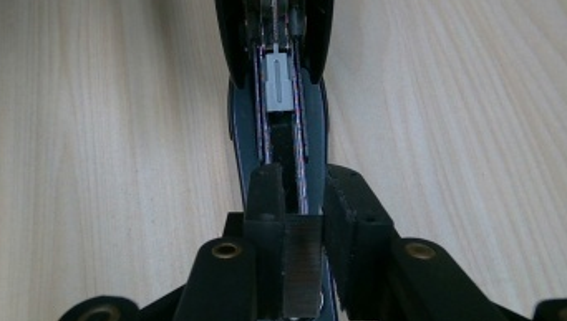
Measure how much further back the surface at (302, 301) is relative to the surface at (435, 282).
About 1.5in.
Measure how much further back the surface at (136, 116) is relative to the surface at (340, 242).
About 4.8in.
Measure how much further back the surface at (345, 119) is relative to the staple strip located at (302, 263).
About 4.1in.
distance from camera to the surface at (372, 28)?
About 8.7in.
